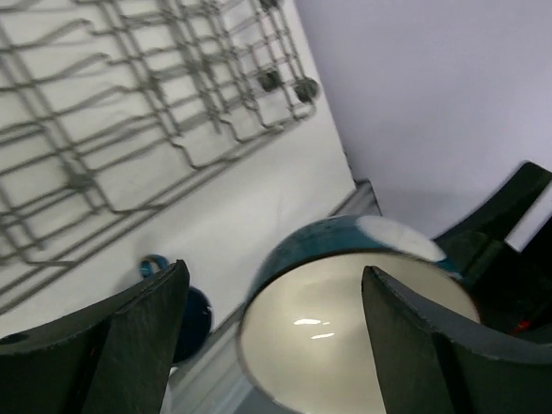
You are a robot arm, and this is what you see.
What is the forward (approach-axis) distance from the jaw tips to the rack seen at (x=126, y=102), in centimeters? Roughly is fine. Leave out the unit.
26
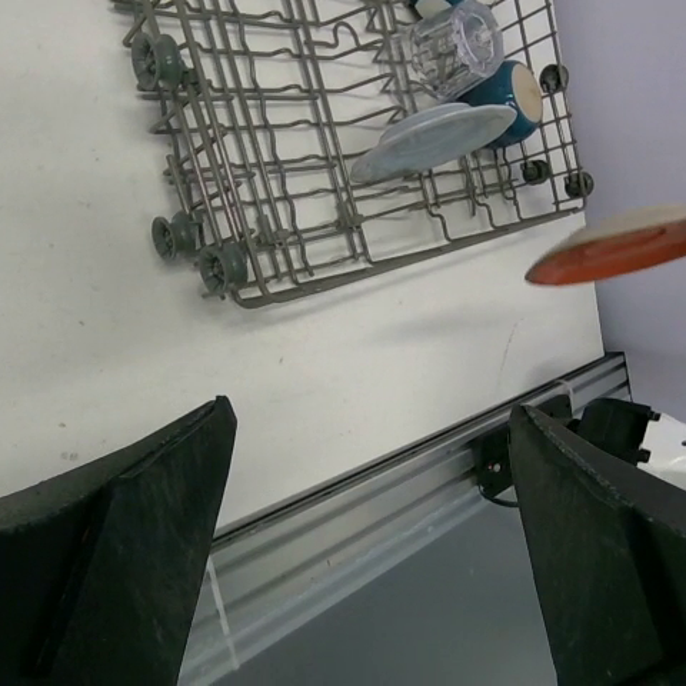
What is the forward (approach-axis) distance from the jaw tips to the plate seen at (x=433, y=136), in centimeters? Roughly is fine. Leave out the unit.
32
